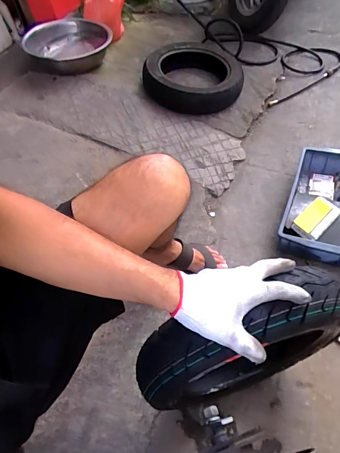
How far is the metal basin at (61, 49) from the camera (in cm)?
148.2
